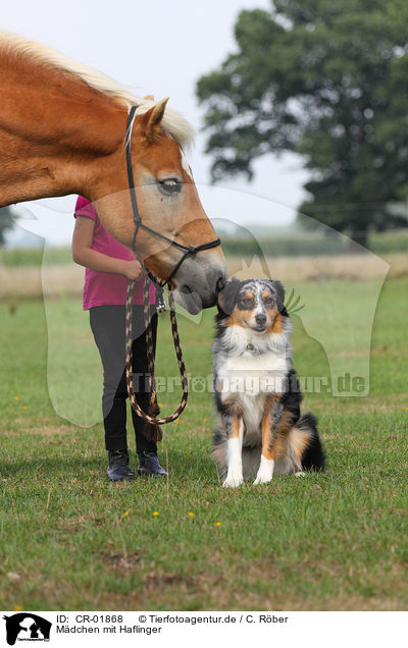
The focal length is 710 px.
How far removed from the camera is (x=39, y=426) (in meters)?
8.14

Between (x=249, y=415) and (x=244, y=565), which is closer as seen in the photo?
(x=244, y=565)

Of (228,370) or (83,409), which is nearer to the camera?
(228,370)

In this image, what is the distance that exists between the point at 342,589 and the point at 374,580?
0.63ft

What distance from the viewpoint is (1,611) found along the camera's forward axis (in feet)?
10.3

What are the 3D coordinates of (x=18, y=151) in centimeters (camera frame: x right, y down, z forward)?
(-116, -109, 445)

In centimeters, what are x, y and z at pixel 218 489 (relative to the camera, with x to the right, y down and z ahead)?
(10, 115, 491)

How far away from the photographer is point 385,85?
44.6 meters

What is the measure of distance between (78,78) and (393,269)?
68.3 feet

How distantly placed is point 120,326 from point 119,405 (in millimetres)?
648

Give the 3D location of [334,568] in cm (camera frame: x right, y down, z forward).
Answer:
(64, 120, 349)

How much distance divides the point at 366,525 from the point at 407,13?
46307 mm

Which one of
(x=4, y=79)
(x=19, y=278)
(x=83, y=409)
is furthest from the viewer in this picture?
(x=19, y=278)

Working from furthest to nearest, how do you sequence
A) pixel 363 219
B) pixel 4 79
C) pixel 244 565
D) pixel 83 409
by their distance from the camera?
pixel 363 219
pixel 83 409
pixel 4 79
pixel 244 565

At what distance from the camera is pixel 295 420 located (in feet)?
17.4

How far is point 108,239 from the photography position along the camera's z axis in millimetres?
5160

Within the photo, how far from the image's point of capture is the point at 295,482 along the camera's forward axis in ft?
16.4

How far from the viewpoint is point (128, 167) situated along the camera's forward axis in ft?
14.2

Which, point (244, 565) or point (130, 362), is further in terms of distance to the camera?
point (130, 362)

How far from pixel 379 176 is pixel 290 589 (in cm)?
4345

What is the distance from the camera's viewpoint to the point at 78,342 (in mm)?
6973

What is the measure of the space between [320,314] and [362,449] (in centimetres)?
323

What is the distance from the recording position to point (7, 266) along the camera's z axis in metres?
18.4
